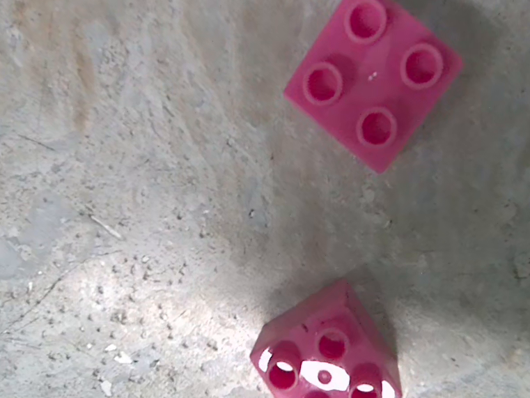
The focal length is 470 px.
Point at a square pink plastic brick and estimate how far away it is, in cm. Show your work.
Pixel: (377, 72)
Edge pixels: (320, 34), (424, 118)
Apparent size = sqrt((424 - 320)**2 + (118 - 34)**2) = 134 px
True size ~ 3.2 cm
Depth = focal length * true size / apparent size = 470 * 3.2 / 134 = 11.2 cm
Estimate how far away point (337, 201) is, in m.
0.14
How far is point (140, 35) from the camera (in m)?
0.14
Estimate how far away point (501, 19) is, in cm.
12.6
